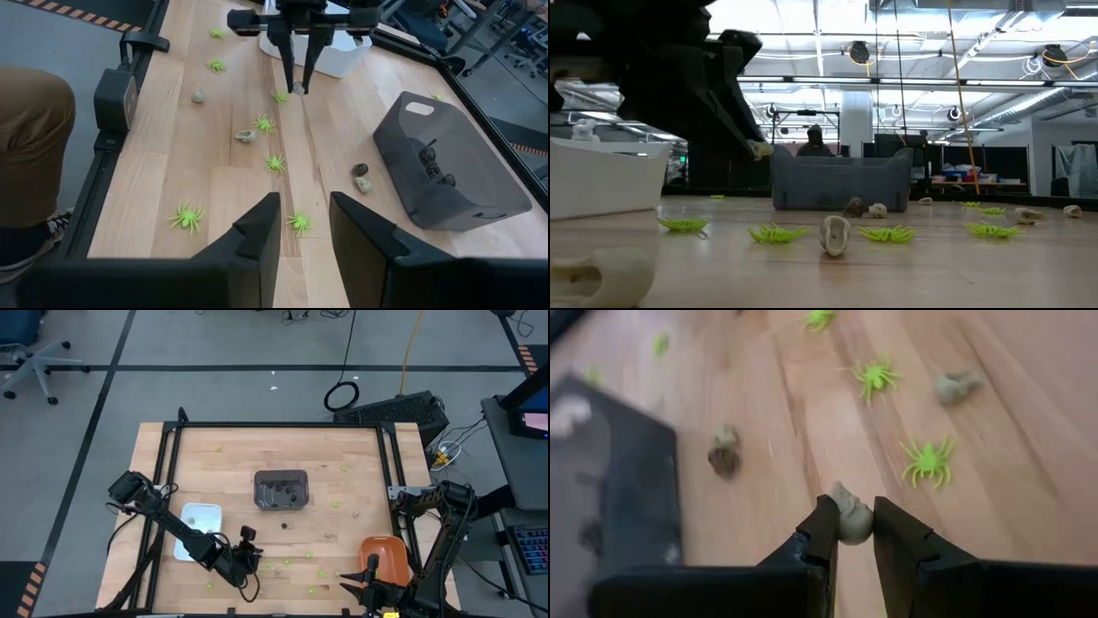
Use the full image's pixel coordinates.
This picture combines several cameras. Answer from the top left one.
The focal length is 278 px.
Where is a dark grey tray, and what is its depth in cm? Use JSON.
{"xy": [449, 171], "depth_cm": 45.6}
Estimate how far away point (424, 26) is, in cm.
238.4
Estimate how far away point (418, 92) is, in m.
0.649
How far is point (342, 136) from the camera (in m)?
0.434
